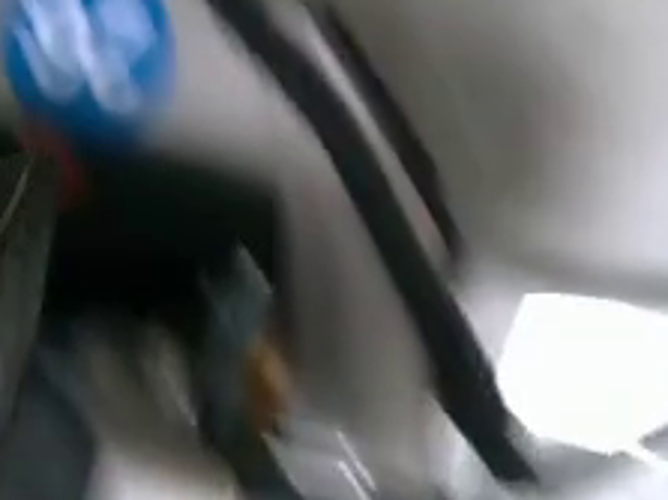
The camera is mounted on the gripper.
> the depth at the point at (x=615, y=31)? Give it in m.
0.701
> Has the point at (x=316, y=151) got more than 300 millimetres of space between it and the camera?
yes
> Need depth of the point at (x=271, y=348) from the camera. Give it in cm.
52.2
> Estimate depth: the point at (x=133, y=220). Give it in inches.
20.7
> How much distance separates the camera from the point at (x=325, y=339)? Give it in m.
0.522
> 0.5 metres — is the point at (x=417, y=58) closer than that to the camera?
no
